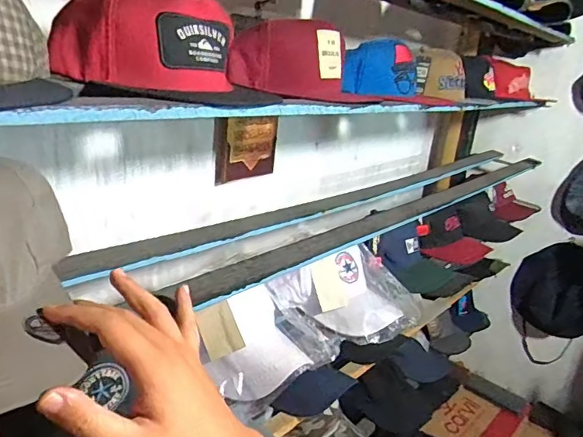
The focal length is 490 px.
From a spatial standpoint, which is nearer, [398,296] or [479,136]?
[398,296]

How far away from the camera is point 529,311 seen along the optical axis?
1.531 m

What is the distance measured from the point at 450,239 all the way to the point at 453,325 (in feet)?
1.666

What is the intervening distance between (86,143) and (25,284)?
43.2 centimetres

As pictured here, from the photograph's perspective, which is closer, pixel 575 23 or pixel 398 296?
pixel 398 296

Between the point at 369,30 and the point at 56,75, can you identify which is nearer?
the point at 56,75

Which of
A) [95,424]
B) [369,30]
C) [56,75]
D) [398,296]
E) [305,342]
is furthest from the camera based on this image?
[369,30]

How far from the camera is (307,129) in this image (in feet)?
3.596

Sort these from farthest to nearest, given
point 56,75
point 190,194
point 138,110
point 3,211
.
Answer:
point 190,194
point 56,75
point 138,110
point 3,211

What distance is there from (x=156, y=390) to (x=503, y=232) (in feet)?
3.654

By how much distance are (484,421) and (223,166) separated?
1.150 metres

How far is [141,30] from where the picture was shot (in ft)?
1.570

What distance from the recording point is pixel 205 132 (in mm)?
896

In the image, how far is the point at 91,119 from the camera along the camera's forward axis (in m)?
0.372

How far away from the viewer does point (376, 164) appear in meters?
1.369

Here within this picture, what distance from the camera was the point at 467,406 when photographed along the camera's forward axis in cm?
150.6

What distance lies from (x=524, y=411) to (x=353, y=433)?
791 mm

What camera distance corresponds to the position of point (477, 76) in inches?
47.92

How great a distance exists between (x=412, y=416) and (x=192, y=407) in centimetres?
100.5

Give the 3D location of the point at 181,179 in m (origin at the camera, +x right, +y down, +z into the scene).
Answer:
(-0.199, -0.071, 0.900)

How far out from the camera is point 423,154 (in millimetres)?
1541

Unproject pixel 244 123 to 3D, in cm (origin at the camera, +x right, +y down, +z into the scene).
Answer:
(-8.9, -18.2, 95.0)

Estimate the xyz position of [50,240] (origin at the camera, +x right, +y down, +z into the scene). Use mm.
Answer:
(-198, 18, 416)
